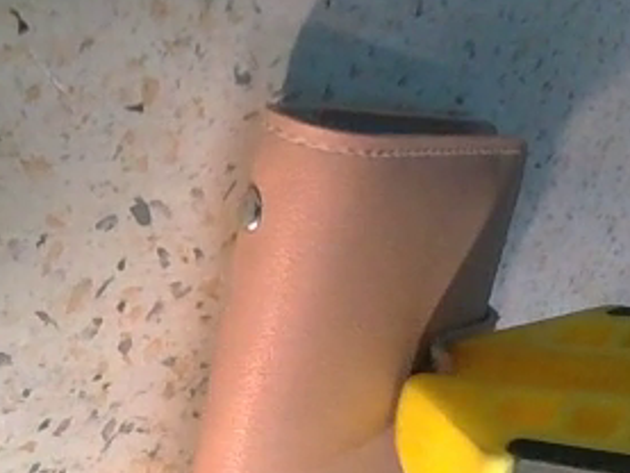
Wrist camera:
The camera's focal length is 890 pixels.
Q: From this vantage point, how far off is pixel (183,176)? Reply in plain English.
A: 137 mm or so.
Q: Is pixel (517,269) located more distant from the camera compared to pixel (335,289)? Reply YES or NO.
A: YES
Q: What's the camera's distance to pixel (494,260)? Reply in plain English.
A: Somewhere near 185 mm.
Q: depth from camera for pixel (3,249)
Reply in plain English.
A: Approximately 118 mm.
Q: How far does pixel (37,253) lie from the point of view of this shot? Reply in plain English.
A: About 122 mm.
Q: Need depth of pixel (562,442) from the camera. Reply in plain English.
A: Roughly 134 mm from the viewpoint.
Q: what is distance between pixel (562,442) and pixel (517,269)
Reply in plain English.
A: 105 mm
